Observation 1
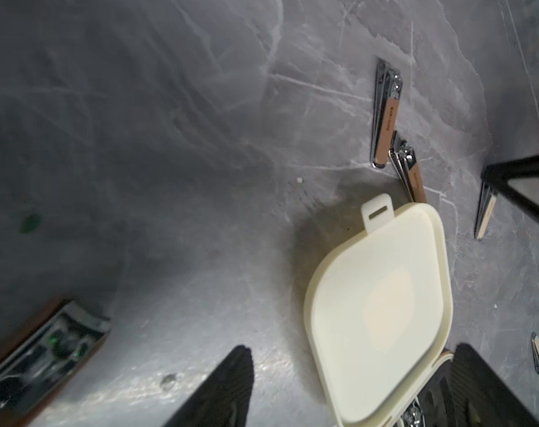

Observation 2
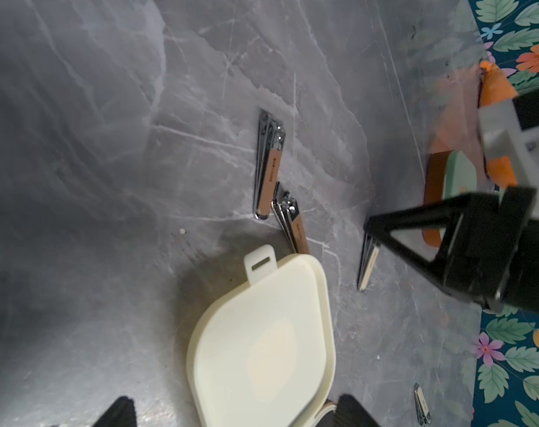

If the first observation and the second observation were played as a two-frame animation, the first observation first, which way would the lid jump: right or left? Left
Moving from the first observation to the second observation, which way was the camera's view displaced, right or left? Right
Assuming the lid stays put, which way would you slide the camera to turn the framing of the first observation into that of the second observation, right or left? Right
